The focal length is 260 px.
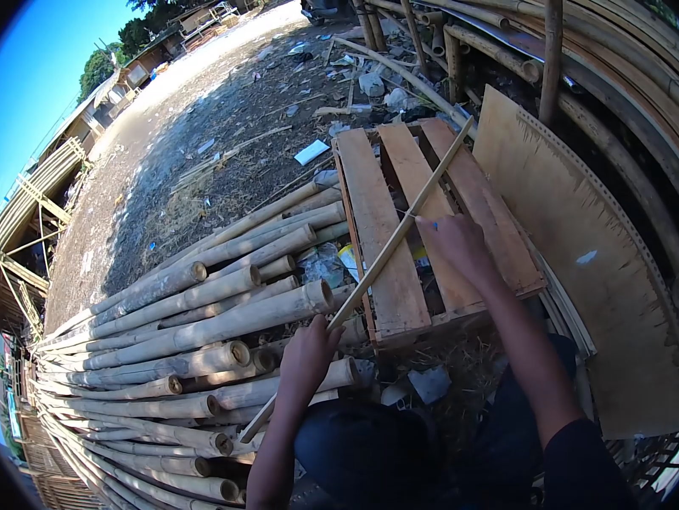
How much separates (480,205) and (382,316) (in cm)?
32.8

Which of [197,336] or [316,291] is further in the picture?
[197,336]

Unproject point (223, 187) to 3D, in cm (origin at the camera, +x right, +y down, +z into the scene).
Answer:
(-76.6, -43.8, 155.1)

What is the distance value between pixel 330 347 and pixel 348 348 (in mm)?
468

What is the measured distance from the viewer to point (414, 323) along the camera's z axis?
407 millimetres

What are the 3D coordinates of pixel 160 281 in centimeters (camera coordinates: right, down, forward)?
(-89.0, 13.5, 106.5)

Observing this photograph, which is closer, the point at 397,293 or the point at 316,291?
the point at 397,293

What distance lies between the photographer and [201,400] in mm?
580

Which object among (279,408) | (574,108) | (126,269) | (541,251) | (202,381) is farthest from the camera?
(126,269)

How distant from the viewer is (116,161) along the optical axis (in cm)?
400.2

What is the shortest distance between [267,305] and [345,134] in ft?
1.722

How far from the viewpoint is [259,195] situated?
1.362 meters

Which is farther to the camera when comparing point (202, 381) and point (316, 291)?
point (202, 381)

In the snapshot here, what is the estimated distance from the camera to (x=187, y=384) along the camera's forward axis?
0.794 m

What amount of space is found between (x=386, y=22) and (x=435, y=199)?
2.471m

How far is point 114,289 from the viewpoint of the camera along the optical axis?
1.656 metres

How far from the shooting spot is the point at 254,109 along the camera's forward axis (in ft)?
6.708

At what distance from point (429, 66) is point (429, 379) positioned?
165.8cm

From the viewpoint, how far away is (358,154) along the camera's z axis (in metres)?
0.634

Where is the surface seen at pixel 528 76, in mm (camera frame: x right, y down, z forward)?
(547, -521, 471)

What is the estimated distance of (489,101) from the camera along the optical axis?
68.2cm

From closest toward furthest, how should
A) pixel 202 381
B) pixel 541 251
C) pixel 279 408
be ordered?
pixel 279 408 → pixel 541 251 → pixel 202 381

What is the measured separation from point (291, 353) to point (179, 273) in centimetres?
91.9
